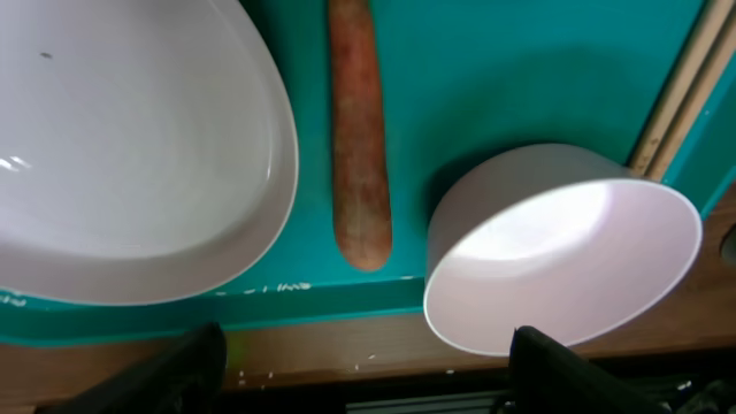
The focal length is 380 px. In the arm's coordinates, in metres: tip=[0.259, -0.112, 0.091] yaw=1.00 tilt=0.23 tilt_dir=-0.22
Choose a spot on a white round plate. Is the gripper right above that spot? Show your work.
White round plate: at (150, 153)
Spot straight below the gripper: (354, 183)
Error right in the image ~ -0.085 m
Error up in the image ~ 0.005 m
Image right, in the arm's axes = (cos(yaw), sin(yaw)) = (cos(1.00), sin(1.00)) = (0.540, 0.841)
Image up, in the arm's axes = (-sin(yaw), cos(yaw)) = (-0.841, 0.540)
Move = error right * image right + error up * image up = -0.085 * (0.540, 0.841) + 0.005 * (-0.841, 0.540) = (-0.050, -0.069) m
New position = tip + move = (0.259, -0.112) + (-0.050, -0.069) = (0.209, -0.181) m
Length of the move = sqrt((-0.050)**2 + (-0.069)**2) = 0.085 m
Lined up (within 0.02 m)? 0.085 >= 0.02, so no
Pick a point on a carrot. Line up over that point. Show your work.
Carrot: at (361, 206)
Spot straight below the gripper: (354, 183)
Error right in the image ~ 0.003 m
Error up in the image ~ -0.010 m
Image right, in the arm's axes = (cos(yaw), sin(yaw)) = (cos(1.00), sin(1.00)) = (0.540, 0.841)
Image up, in the arm's axes = (-sin(yaw), cos(yaw)) = (-0.841, 0.540)
Move = error right * image right + error up * image up = 0.003 * (0.540, 0.841) + (-0.010) * (-0.841, 0.540) = (0.010, -0.003) m
New position = tip + move = (0.259, -0.112) + (0.010, -0.003) = (0.269, -0.115) m
Length of the move = sqrt(0.010**2 + (-0.003)**2) = 0.010 m
Lined up already (within 0.02 m)? 0.010 < 0.02, so yes
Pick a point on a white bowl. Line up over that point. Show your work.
White bowl: at (566, 237)
Spot straight below the gripper: (354, 183)
Error right in the image ~ 0.121 m
Error up in the image ~ -0.059 m
Image right, in the arm's axes = (cos(yaw), sin(yaw)) = (cos(1.00), sin(1.00)) = (0.540, 0.841)
Image up, in the arm's axes = (-sin(yaw), cos(yaw)) = (-0.841, 0.540)
Move = error right * image right + error up * image up = 0.121 * (0.540, 0.841) + (-0.059) * (-0.841, 0.540) = (0.115, 0.070) m
New position = tip + move = (0.259, -0.112) + (0.115, 0.070) = (0.374, -0.042) m
Length of the move = sqrt(0.115**2 + 0.070**2) = 0.135 m
Lined up already (within 0.02 m)? 0.135 >= 0.02, so no
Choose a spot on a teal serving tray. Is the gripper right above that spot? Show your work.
Teal serving tray: at (512, 74)
Spot straight below the gripper: (354, 183)
Error right in the image ~ 0.066 m
Error up in the image ~ 0.035 m
Image right, in the arm's axes = (cos(yaw), sin(yaw)) = (cos(1.00), sin(1.00)) = (0.540, 0.841)
Image up, in the arm's axes = (-sin(yaw), cos(yaw)) = (-0.841, 0.540)
Move = error right * image right + error up * image up = 0.066 * (0.540, 0.841) + 0.035 * (-0.841, 0.540) = (0.006, 0.074) m
New position = tip + move = (0.259, -0.112) + (0.006, 0.074) = (0.265, -0.038) m
Length of the move = sqrt(0.006**2 + 0.074**2) = 0.074 m
Lined up (within 0.02 m)? 0.074 >= 0.02, so no
